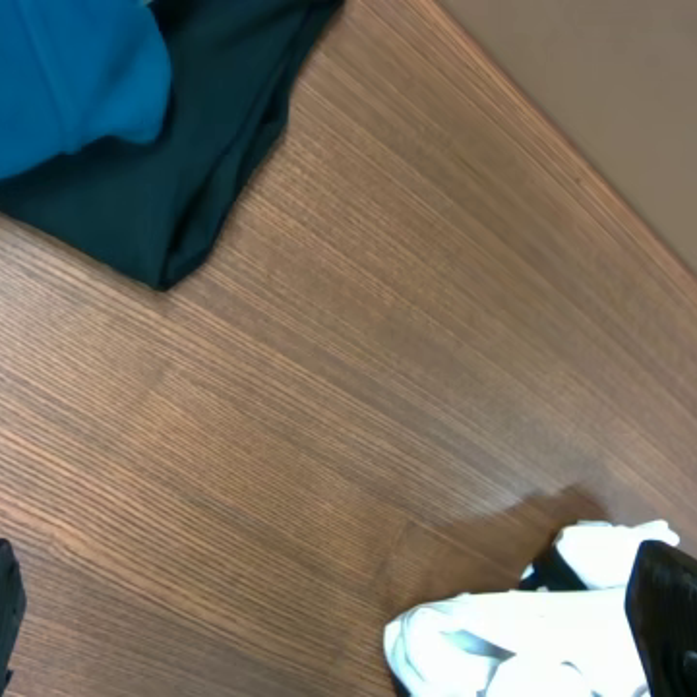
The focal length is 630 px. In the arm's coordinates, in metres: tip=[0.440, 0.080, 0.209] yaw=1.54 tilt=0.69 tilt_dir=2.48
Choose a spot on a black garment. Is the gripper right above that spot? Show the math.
Black garment: pixel (128, 200)
Going straight down, the gripper lands at: (119, 459)
Offset right in the image: about -0.005 m
Offset up in the image: about 0.111 m
Image right, in the arm's axes = (cos(yaw), sin(yaw)) = (cos(1.54), sin(1.54)) = (0.031, 1.000)
Image up, in the arm's axes = (-sin(yaw), cos(yaw)) = (-1.000, 0.031)
Move = offset right * image right + offset up * image up = -0.005 * (0.031, 1.000) + 0.111 * (-1.000, 0.031) = (-0.111, -0.002) m
New position = tip + move = (0.440, 0.080) + (-0.111, -0.002) = (0.329, 0.078) m
Length of the move = sqrt((-0.111)^2 + (-0.002)^2) = 0.111 m
Lined up (within 0.02 m)? 0.111 >= 0.02, so no
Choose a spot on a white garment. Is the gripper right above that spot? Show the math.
White garment: pixel (519, 641)
Going straight down, the gripper lands at: (119, 459)
Offset right in the image: about 0.200 m
Offset up in the image: about -0.099 m
Image right, in the arm's axes = (cos(yaw), sin(yaw)) = (cos(1.54), sin(1.54)) = (0.031, 1.000)
Image up, in the arm's axes = (-sin(yaw), cos(yaw)) = (-1.000, 0.031)
Move = offset right * image right + offset up * image up = 0.200 * (0.031, 1.000) + (-0.099) * (-1.000, 0.031) = (0.105, 0.197) m
New position = tip + move = (0.440, 0.080) + (0.105, 0.197) = (0.545, 0.277) m
Length of the move = sqrt(0.105^2 + 0.197^2) = 0.223 m
Lined up (within 0.02 m)? 0.223 >= 0.02, so no
